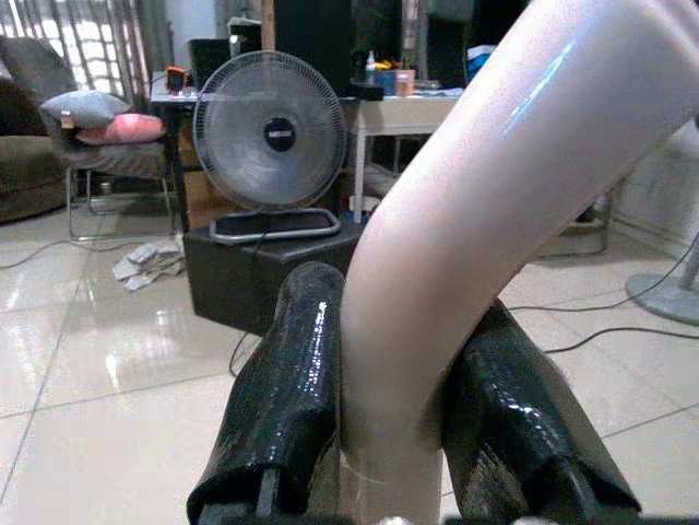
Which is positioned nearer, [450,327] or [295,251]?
[450,327]

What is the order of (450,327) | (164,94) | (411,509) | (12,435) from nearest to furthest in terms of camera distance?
(450,327)
(411,509)
(12,435)
(164,94)

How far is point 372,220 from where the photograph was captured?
0.074 m

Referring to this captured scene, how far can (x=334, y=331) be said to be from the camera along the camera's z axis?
0.230ft

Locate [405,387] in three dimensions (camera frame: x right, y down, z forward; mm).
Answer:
(8, 20, 67)

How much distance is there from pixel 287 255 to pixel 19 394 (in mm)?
768

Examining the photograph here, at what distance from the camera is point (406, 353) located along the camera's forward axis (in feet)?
0.212

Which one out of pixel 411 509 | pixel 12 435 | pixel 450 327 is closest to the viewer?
pixel 450 327

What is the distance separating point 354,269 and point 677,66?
2.77 inches

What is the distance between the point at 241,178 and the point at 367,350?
1201mm

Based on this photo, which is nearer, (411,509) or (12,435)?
(411,509)

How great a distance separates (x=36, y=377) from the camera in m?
1.176

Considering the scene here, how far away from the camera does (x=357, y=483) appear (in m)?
0.080

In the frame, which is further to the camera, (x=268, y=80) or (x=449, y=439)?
(x=268, y=80)

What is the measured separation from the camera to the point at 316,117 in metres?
1.225

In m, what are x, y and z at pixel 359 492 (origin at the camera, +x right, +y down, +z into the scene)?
(0.002, 0.043, 0.081)

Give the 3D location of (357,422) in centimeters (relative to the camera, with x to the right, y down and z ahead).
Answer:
(0.1, 2.7, 7.3)

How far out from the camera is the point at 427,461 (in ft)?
0.262

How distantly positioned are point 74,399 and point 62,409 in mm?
34

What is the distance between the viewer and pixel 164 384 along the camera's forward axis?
3.813ft

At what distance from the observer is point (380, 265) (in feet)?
0.217

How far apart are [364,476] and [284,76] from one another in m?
1.227
